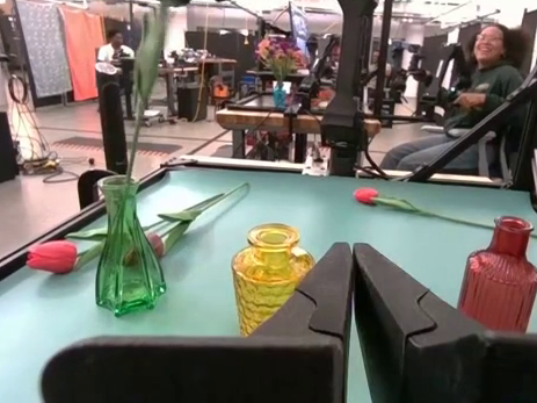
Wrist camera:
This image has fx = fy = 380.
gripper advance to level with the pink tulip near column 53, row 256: 267 mm
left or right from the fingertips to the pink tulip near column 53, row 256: left
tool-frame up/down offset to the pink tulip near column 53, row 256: 147 mm down
